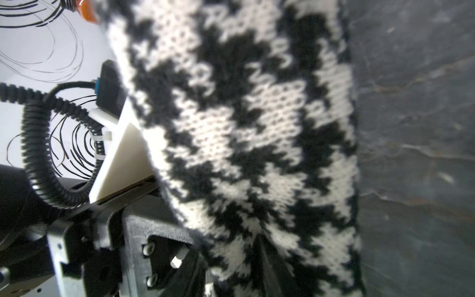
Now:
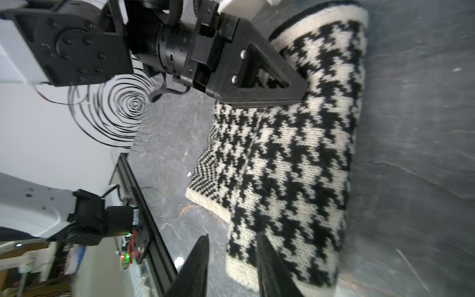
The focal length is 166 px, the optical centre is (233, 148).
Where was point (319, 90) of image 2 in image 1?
moved
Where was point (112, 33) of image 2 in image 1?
moved
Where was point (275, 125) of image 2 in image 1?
moved
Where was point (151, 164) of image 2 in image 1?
hidden
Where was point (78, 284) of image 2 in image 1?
out of view
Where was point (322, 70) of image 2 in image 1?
moved
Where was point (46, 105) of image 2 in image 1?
hidden
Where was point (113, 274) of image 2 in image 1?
out of view
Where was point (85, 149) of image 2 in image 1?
hidden
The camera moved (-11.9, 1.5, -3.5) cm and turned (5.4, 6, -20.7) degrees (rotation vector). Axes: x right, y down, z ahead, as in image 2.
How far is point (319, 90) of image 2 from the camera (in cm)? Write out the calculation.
In image 1: it moved, so can't triangulate
Depth by eye ≈ 14.2 cm
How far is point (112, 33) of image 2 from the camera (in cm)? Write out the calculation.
In image 1: it moved, so can't triangulate
Depth by eye ≈ 16.2 cm
